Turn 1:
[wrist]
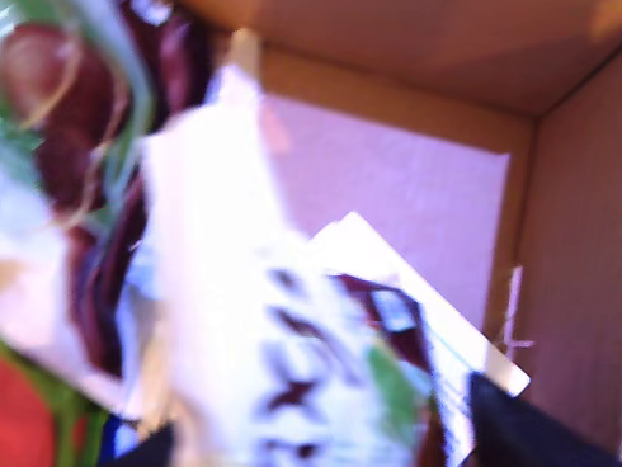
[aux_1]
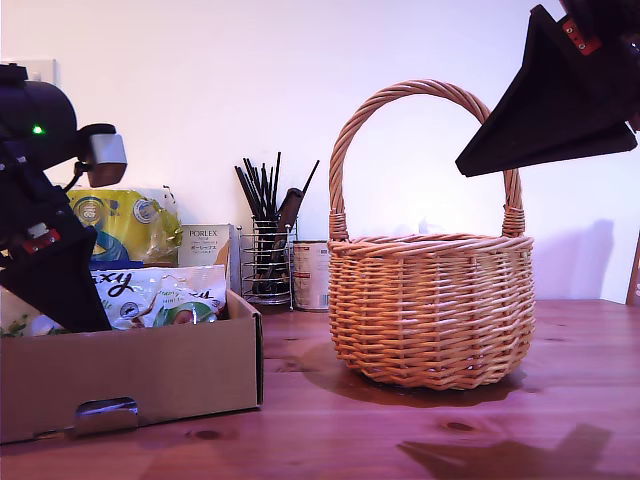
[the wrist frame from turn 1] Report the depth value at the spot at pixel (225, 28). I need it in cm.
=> 18.6 centimeters
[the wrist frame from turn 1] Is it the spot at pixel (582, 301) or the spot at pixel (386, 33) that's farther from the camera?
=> The spot at pixel (386, 33)
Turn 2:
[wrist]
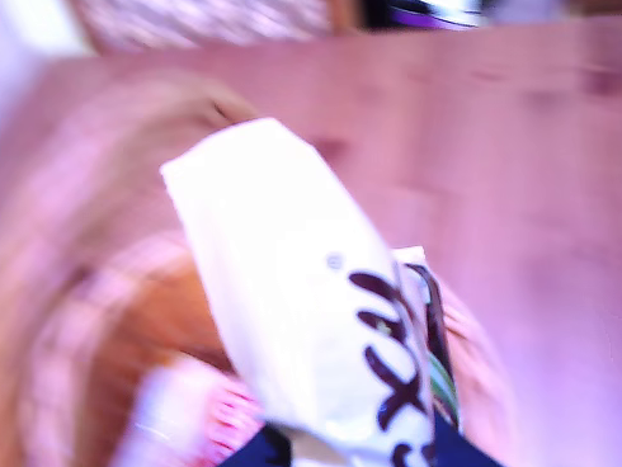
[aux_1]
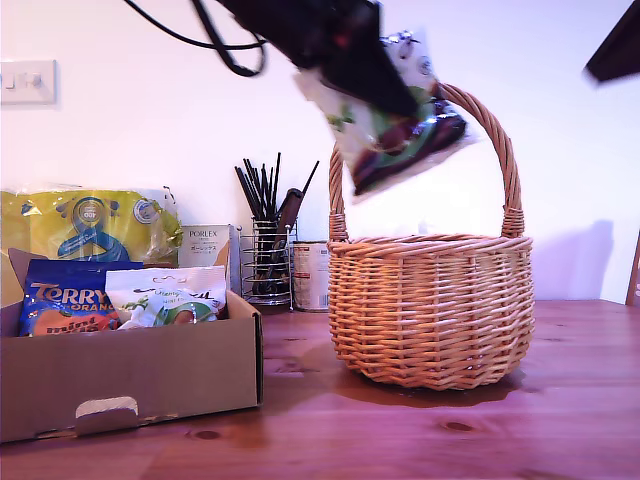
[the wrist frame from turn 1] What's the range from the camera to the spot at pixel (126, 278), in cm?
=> 15.1 centimeters
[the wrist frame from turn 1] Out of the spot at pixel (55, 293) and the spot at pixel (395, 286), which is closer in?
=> The spot at pixel (55, 293)
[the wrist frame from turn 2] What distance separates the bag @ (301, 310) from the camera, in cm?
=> 8.3 centimeters
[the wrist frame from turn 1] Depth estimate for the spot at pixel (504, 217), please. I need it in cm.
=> 18.7 centimeters
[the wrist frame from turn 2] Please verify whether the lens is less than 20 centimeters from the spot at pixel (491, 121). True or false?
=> False
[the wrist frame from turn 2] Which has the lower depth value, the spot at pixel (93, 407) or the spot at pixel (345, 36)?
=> The spot at pixel (93, 407)
